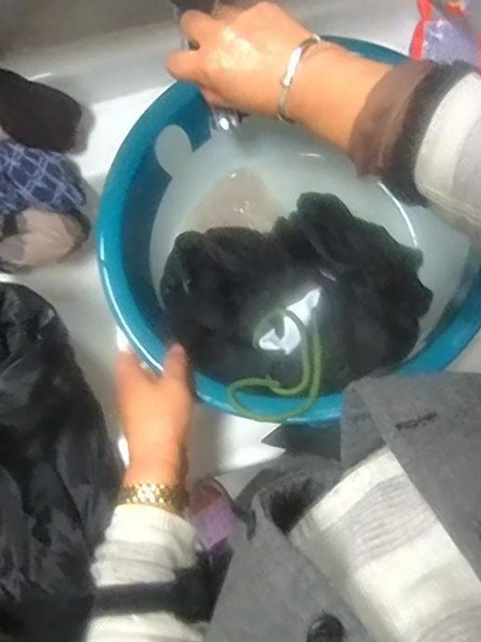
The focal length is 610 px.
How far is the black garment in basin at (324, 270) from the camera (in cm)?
60.0
